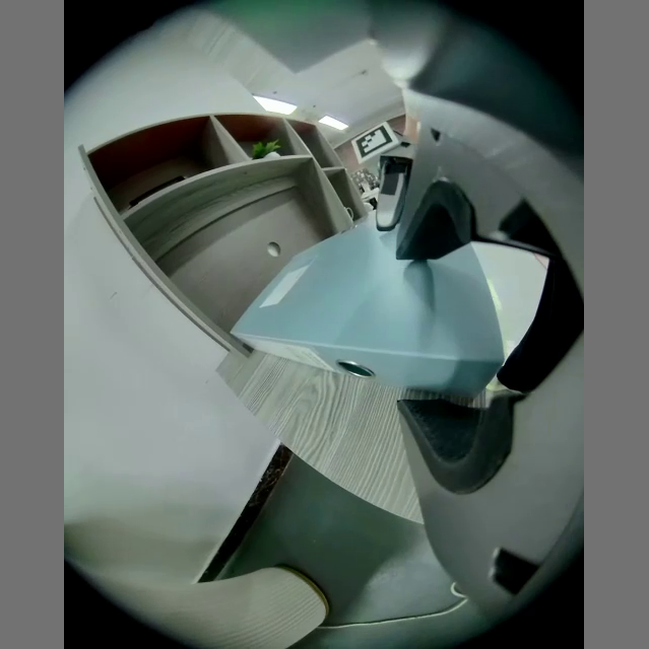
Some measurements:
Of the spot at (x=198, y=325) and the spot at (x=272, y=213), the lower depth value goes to the spot at (x=198, y=325).
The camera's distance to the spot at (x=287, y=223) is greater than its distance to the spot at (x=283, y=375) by 30.0 centimetres.
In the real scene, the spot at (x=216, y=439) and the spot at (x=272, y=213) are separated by 72.1 centimetres, point to point.
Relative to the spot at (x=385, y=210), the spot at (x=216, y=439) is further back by 17.8 centimetres.
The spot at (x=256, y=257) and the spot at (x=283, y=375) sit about 37.5 centimetres from each other.
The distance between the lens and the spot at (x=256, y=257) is 41.1 centimetres.
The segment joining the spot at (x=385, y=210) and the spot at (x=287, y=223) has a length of 47.7 centimetres.
